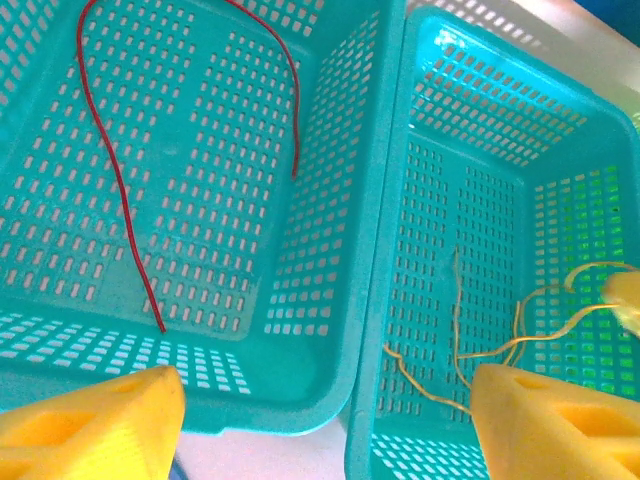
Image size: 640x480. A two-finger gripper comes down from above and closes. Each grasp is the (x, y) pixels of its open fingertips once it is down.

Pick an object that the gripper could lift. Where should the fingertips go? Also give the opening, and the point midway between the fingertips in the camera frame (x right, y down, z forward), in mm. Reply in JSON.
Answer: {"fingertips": [[122, 276], [162, 274]], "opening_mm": 26, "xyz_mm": [-122, 25, 269]}

